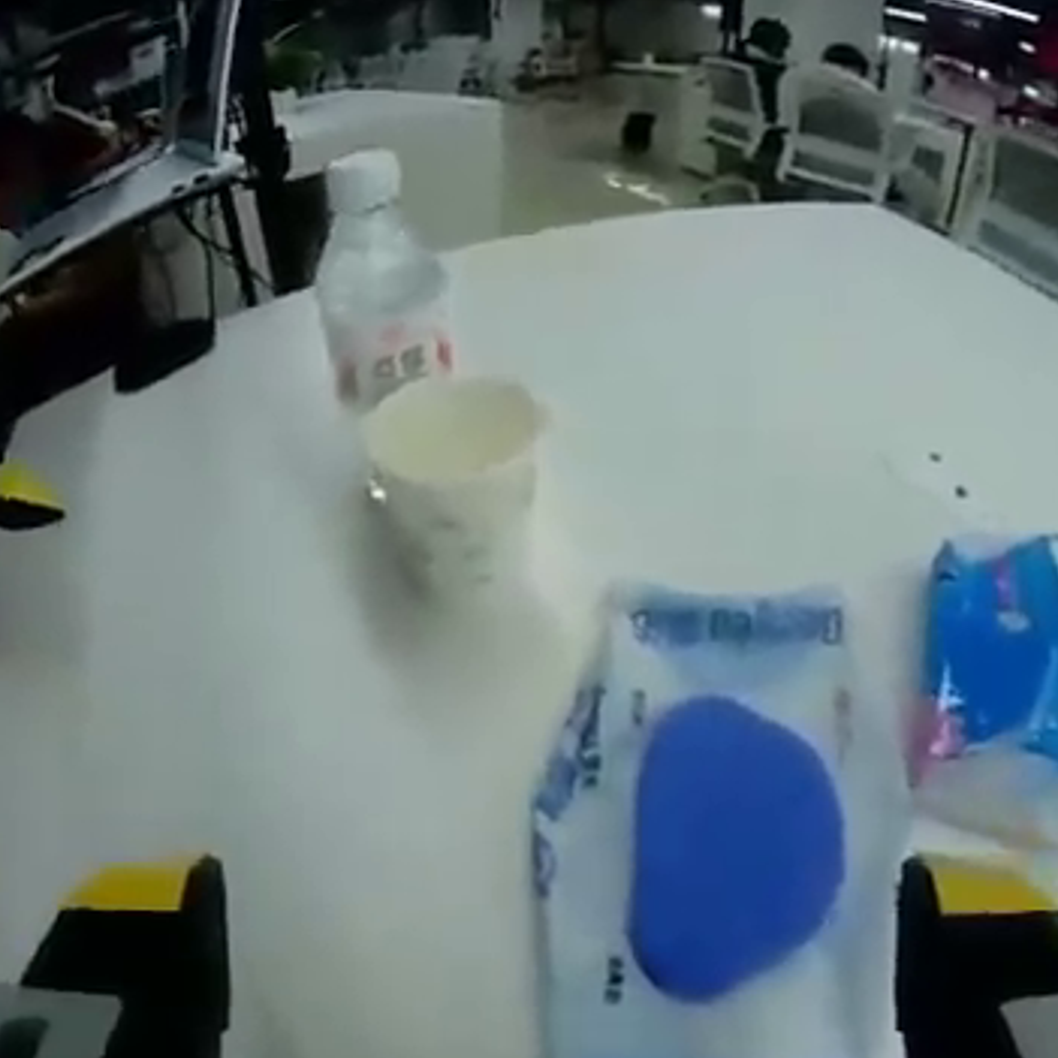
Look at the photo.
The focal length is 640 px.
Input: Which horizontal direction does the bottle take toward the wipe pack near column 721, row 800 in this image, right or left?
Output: right
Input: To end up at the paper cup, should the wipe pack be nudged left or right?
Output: left
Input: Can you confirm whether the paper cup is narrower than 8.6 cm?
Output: yep
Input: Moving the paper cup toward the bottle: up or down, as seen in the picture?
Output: up
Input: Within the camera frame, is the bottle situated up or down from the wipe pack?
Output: up
